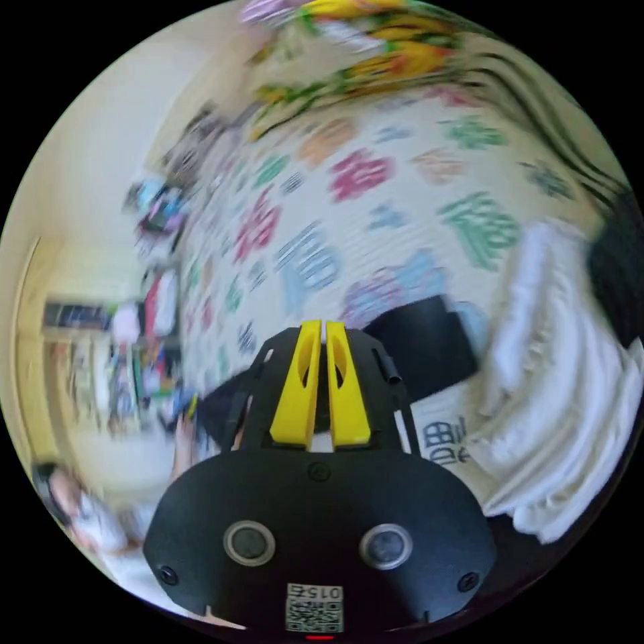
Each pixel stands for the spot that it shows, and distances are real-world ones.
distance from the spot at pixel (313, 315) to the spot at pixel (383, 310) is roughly 4.6 in
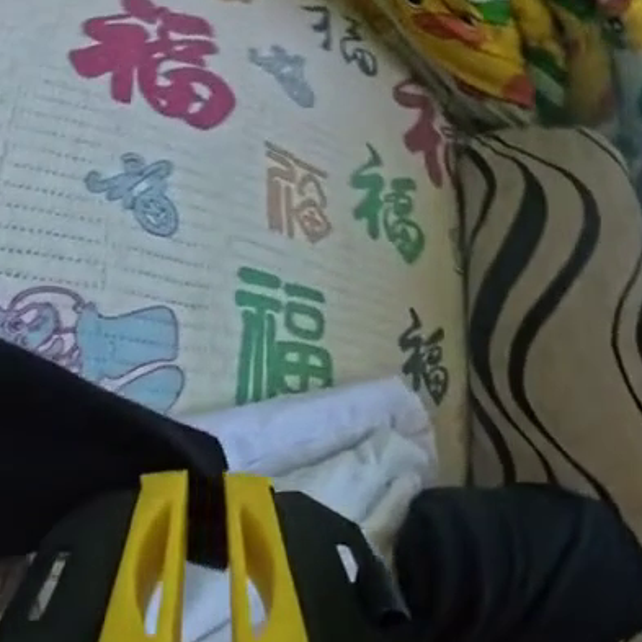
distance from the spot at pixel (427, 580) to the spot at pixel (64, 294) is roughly 8.4 in
